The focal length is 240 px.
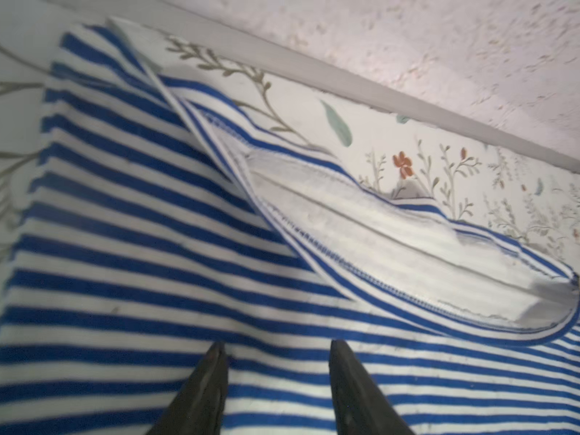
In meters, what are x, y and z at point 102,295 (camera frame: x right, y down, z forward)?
(-0.066, 0.026, 0.084)

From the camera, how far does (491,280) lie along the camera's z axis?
6.44 inches

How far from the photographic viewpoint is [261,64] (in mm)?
126

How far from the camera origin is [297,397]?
0.108 metres

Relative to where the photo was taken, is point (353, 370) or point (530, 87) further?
point (530, 87)

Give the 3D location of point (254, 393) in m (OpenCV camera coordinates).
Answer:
(-0.015, 0.068, 0.101)

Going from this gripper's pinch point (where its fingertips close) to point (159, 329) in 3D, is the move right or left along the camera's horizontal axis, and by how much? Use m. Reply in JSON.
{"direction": "left", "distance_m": 0.045}

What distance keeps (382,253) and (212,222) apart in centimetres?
8.9

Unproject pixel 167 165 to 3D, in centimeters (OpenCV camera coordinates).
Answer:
(-5.0, -2.0, 9.7)

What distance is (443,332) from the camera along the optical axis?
5.91 inches

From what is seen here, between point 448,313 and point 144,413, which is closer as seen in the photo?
point 144,413

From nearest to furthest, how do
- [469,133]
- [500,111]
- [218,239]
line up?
[218,239] < [469,133] < [500,111]

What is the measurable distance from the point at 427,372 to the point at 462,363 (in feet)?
0.103

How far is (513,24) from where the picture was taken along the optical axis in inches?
6.29

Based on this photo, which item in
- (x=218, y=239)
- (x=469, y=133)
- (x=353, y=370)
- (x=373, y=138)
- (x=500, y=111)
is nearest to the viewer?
(x=353, y=370)

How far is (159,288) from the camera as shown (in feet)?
0.301

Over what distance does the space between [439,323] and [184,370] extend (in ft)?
0.464

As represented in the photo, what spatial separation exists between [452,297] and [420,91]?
0.487 feet

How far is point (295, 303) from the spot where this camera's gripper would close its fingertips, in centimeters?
2.3

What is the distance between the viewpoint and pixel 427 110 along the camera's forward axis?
190 millimetres

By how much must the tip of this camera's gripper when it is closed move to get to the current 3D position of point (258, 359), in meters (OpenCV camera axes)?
(-0.010, 0.006, 0.009)

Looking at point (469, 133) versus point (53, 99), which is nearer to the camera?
point (53, 99)

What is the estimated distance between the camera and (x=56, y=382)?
0.076 m

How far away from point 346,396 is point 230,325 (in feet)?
0.163

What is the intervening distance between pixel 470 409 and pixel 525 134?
0.854 feet

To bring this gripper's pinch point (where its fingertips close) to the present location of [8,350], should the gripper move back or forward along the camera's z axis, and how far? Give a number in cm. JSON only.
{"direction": "back", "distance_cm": 2.4}

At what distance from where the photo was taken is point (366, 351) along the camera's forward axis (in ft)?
0.420
